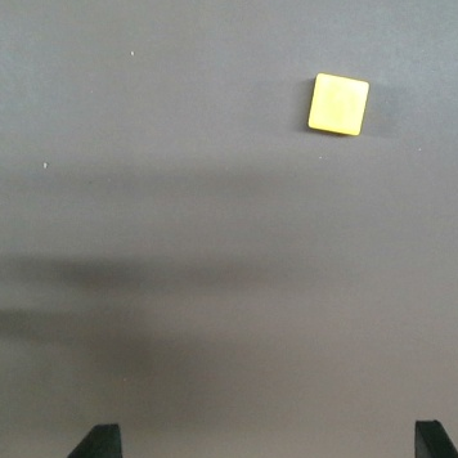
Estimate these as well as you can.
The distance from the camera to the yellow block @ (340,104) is 470 millimeters.
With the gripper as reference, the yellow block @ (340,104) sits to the right.
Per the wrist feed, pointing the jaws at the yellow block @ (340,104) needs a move up.
